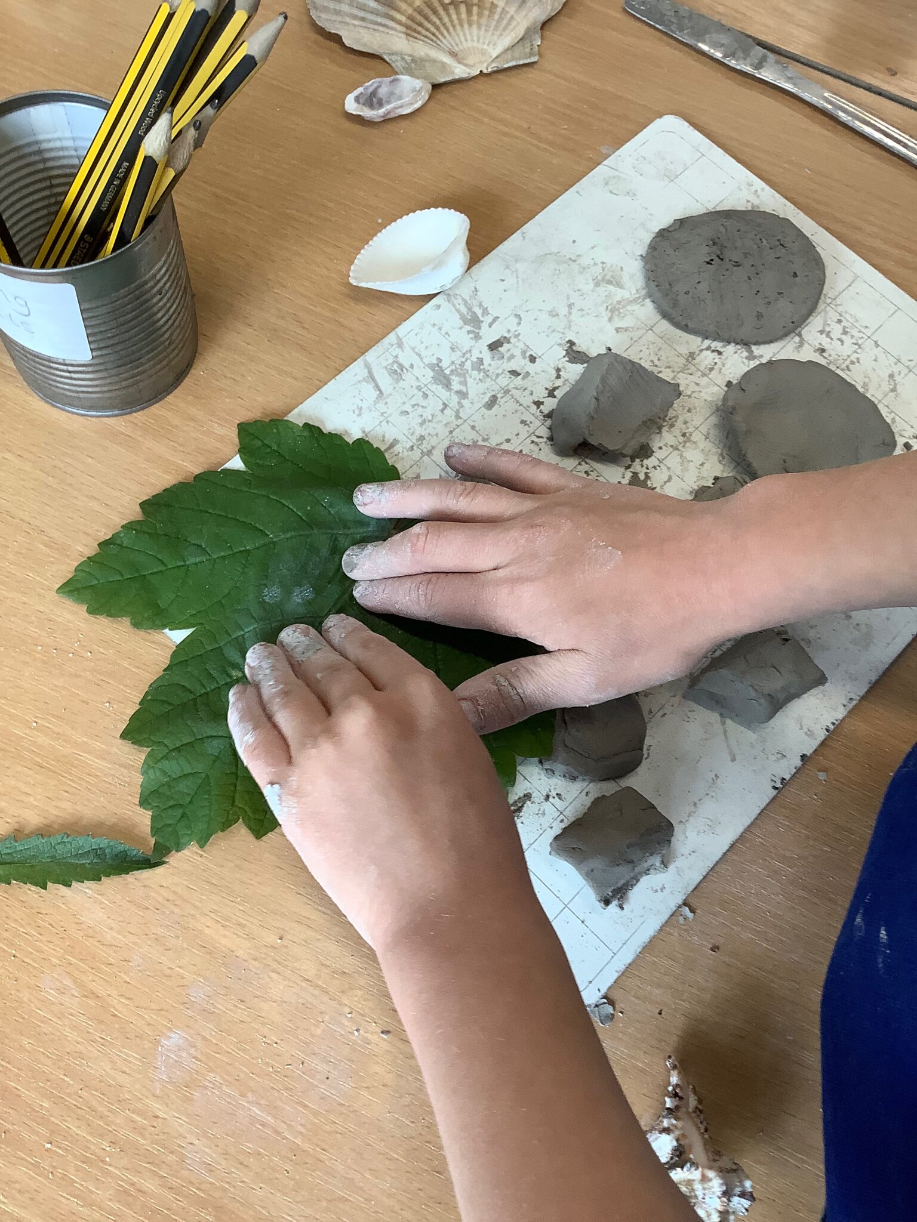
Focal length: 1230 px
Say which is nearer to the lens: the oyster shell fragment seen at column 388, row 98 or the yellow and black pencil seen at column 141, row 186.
yellow and black pencil

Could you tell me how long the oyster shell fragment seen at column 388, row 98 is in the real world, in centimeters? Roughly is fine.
4

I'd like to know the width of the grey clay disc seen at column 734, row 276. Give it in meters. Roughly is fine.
0.08

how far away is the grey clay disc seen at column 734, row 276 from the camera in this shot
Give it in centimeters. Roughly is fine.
52

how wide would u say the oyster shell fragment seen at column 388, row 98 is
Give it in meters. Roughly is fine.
0.02

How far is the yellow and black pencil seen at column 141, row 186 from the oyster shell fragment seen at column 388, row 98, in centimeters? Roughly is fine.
18

